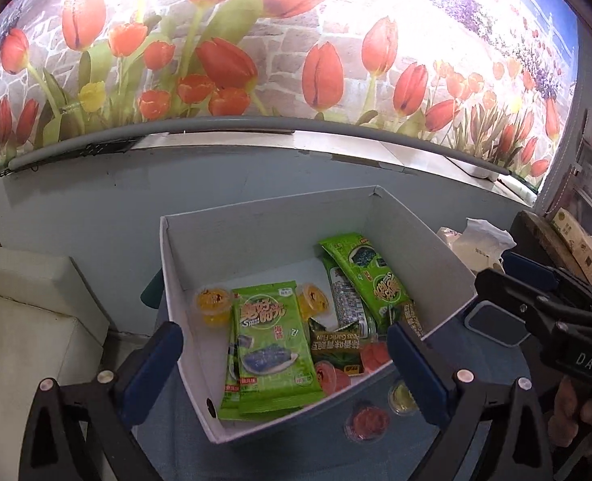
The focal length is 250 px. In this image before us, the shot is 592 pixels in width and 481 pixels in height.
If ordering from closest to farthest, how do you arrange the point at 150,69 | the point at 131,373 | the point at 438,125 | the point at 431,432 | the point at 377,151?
the point at 131,373 → the point at 431,432 → the point at 150,69 → the point at 438,125 → the point at 377,151

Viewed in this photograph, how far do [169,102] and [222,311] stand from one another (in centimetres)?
28.0

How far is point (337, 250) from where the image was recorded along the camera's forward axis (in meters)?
0.327

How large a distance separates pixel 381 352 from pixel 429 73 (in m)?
0.418

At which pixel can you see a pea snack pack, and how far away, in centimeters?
(341, 342), 24.7 centimeters

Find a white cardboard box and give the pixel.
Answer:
(194, 286)

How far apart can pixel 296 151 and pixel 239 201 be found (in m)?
0.132

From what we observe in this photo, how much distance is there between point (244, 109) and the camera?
0.299 metres

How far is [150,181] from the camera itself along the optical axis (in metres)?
0.373

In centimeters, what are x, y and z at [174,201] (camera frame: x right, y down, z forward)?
(-21.8, -7.1, 40.7)

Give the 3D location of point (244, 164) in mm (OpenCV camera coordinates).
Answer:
(-83, -123, 383)

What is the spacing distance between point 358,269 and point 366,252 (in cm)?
3.9

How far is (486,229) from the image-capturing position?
0.284 metres

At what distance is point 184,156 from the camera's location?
358 millimetres

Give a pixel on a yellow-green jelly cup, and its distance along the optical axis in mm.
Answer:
(402, 396), 217 mm

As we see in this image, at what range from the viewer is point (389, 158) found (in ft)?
1.386

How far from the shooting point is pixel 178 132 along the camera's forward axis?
0.377m

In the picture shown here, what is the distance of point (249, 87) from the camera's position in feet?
0.920

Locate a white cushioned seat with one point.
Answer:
[21, 315]

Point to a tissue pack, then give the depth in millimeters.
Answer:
(476,242), 311 millimeters

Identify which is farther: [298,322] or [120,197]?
[120,197]

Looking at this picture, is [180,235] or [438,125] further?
[438,125]

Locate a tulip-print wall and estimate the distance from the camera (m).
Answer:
[291,53], 0.257 m
